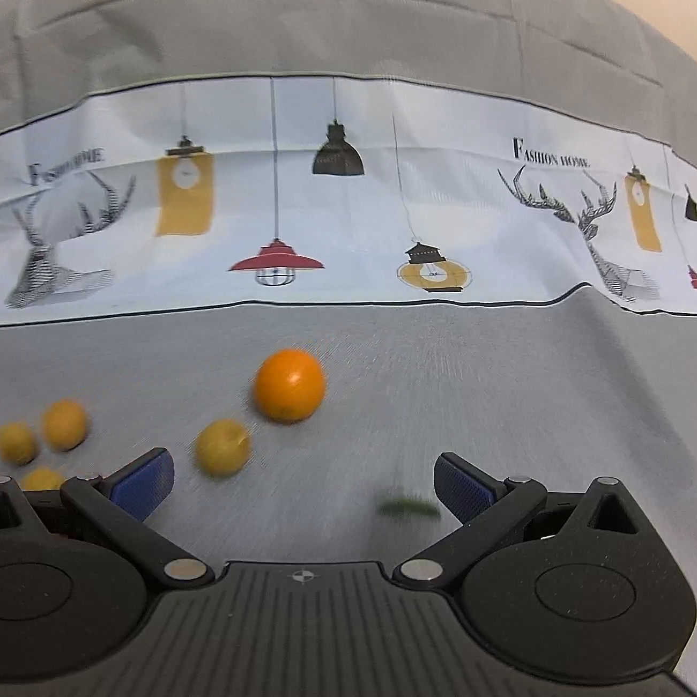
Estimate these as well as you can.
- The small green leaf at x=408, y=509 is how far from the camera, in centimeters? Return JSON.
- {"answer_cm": 17.4}
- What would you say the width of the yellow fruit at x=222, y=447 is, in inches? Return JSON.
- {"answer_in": 1.1}
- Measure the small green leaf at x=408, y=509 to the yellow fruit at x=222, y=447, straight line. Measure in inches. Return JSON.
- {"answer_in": 3.6}
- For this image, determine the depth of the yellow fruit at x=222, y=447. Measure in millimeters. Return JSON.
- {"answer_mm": 185}
